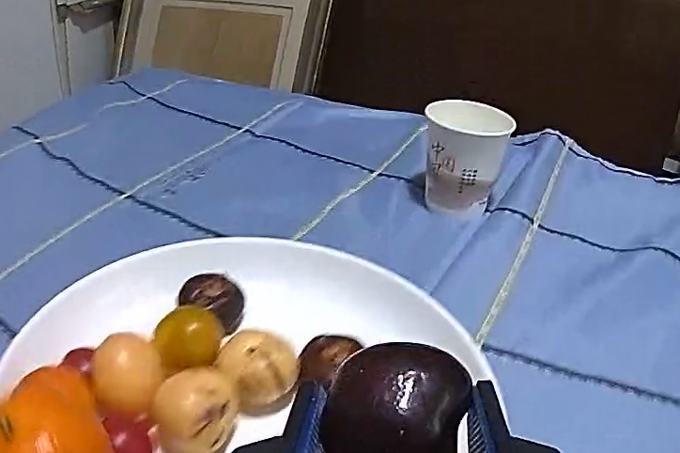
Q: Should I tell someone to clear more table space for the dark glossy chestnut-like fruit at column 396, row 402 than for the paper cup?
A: No
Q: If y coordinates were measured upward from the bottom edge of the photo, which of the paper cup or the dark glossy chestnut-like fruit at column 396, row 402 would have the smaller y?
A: The dark glossy chestnut-like fruit
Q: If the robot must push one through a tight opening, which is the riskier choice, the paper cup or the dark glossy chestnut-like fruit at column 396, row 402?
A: The paper cup
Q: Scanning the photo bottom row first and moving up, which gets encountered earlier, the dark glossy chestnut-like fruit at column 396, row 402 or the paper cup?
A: The dark glossy chestnut-like fruit
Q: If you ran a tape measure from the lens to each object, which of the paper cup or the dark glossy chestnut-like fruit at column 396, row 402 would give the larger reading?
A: The paper cup
